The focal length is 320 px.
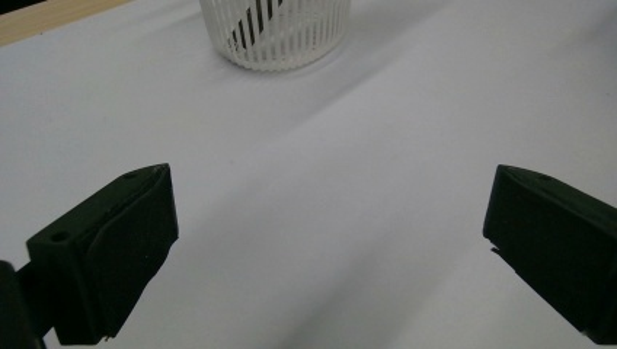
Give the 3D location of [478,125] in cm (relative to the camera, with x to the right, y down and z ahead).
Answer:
(12.8, -3.7, 23.7)

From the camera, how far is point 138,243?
7.4 cm

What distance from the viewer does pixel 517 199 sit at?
0.080m

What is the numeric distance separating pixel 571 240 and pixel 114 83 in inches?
11.47

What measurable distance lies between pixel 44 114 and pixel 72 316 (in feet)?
0.776

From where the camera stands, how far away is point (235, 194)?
19.9 cm

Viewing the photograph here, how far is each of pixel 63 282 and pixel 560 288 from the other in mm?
102

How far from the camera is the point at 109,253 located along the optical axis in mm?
64

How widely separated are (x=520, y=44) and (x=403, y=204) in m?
0.220

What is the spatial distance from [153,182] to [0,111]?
0.791ft

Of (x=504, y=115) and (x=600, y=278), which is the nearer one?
(x=600, y=278)

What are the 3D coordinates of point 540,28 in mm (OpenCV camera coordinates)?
(229, -145, 310)

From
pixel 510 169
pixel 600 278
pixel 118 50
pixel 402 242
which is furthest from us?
pixel 118 50

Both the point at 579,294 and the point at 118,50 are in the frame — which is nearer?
the point at 579,294

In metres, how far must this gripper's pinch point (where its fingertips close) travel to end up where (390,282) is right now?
0.086

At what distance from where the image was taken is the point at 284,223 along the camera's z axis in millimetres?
189

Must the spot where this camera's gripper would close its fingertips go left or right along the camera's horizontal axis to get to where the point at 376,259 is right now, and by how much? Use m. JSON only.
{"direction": "right", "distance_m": 0.029}

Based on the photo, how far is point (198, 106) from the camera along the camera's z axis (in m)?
0.238

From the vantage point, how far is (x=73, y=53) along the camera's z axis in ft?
0.879

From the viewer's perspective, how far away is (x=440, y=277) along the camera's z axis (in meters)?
0.175

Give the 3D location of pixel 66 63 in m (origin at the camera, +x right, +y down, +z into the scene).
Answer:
(-0.202, -0.093, 0.261)

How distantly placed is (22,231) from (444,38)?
13.89 inches

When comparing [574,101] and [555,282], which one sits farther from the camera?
[574,101]

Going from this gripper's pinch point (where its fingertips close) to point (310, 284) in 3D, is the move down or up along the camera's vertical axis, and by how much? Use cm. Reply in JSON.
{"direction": "down", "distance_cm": 5.2}

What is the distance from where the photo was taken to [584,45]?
29.6 centimetres

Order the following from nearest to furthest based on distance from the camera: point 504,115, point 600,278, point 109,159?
point 600,278 → point 109,159 → point 504,115

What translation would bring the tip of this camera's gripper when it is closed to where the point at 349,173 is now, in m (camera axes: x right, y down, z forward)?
(0.018, -0.008, 0.096)
